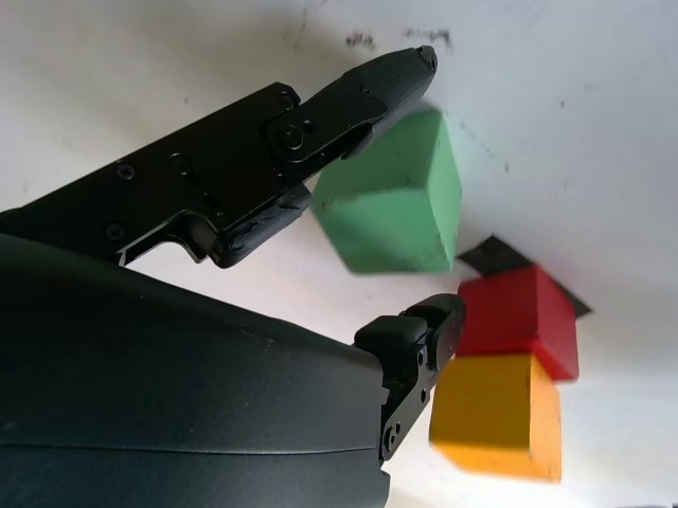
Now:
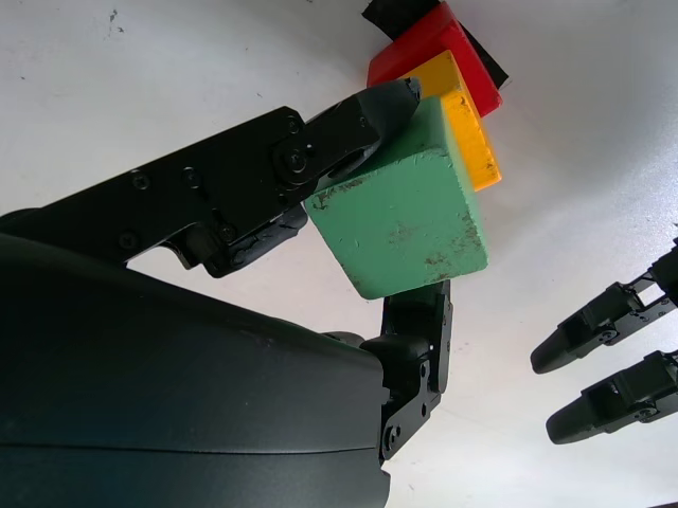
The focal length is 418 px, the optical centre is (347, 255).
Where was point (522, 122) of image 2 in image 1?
[603, 335]
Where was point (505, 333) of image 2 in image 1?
[565, 443]
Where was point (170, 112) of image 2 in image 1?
[274, 287]
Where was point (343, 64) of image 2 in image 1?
[432, 280]
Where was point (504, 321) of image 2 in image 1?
[566, 436]
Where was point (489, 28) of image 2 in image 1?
[579, 281]
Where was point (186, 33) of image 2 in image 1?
[292, 248]
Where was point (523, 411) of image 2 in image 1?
[577, 486]
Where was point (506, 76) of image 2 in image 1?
[588, 310]
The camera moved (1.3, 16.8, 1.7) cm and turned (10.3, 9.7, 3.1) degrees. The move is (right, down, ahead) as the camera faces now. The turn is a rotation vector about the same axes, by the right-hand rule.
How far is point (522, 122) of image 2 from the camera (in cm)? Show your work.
Match in image 1: (603, 335)
Lens distortion: small
With the camera's turn undone = (603, 335) rotated by (-10.3, -9.7, -3.1) degrees = (529, 394)
Parallax in y = 394 - 122 = 272 px
Pixels from centre = 394 - 255 = 139 px
Depth = (focal length * move down - pixels from centre * move ahead) / parallax = (418 * 16.8 - 139 * 1.7) / 272 = (7022.4 - 236.3) / 272 = 6786.1 / 272 = 24.9 cm
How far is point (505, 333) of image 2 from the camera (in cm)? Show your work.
Match in image 1: (565, 443)
Lens distortion: small
With the camera's turn undone = (565, 443) rotated by (-10.3, -9.7, -3.1) degrees = (509, 512)
Parallax in y = 512 - 333 = 179 px
Pixels from centre = 512 - 255 = 257 px
Depth = (focal length * move down - pixels from centre * move ahead) / parallax = (418 * 16.8 - 257 * 1.7) / 179 = (7022.4 - 436.9) / 179 = 6585.5 / 179 = 36.8 cm
